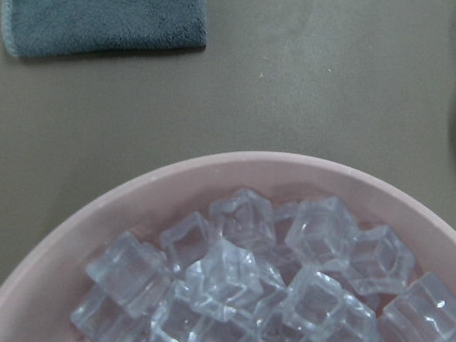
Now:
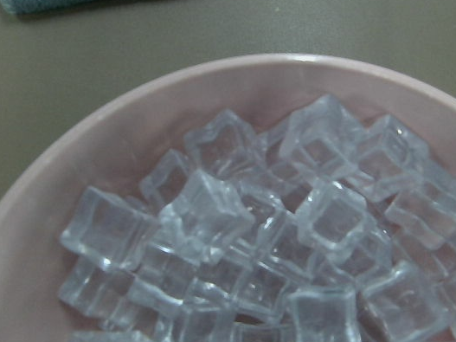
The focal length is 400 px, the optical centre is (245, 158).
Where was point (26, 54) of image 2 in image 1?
[24, 95]
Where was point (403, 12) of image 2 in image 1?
[377, 89]
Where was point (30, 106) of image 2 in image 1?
[22, 145]
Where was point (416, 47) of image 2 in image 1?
[386, 122]
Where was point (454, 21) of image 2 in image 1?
[423, 101]
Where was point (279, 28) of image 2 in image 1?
[261, 93]
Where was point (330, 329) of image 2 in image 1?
out of view
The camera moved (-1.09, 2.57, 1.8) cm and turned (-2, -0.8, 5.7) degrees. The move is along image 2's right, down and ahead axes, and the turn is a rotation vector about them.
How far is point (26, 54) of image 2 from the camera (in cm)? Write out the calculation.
Same point in image 1: (24, 95)
Lens distortion: small
With the camera's turn undone = (24, 95) rotated by (2, 0.8, -5.7) degrees = (24, 103)
Parallax in y = 103 − 54 = 49 px
Pixels from centre = 103 − 158 = -55 px
Depth = (focal length × move down − pixels from centre × move ahead) / parallax = (400 × 2.57 − (-55) × 1.8) / 49 = (1028 − (-99)) / 49 = 1127 / 49 = 23.0 cm
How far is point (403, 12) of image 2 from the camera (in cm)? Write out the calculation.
Same point in image 1: (377, 89)
Lens distortion: small
With the camera's turn undone = (377, 89) rotated by (2, 0.8, -5.7) degrees = (376, 61)
Parallax in y = 61 − 12 = 49 px
Pixels from centre = 61 − 158 = -97 px
Depth = (focal length × move down − pixels from centre × move ahead) / parallax = (400 × 2.57 − (-97) × 1.8) / 49 = (1028 − (-174.6)) / 49 = 1202.6 / 49 = 24.5 cm
